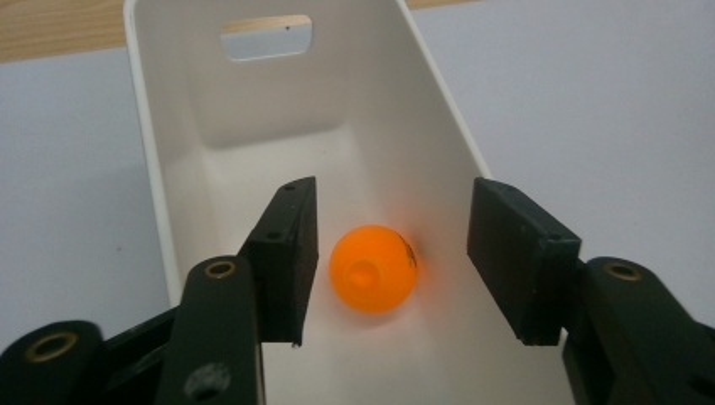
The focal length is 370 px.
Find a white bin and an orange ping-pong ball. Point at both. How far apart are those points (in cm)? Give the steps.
White bin: at (336, 113), depth ≈ 21.6 cm
Orange ping-pong ball: at (373, 267), depth ≈ 16.4 cm
Gap across the image ≈ 8.4 cm
Depth gap = 21.6 − 16.4 = 5.2 cm
Distance = √(gap across the image² + depth gap²) = √(8.4² + 5.2²) = 9.9 cm
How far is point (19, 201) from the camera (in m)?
0.19
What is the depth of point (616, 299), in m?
0.06
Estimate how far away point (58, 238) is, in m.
0.19
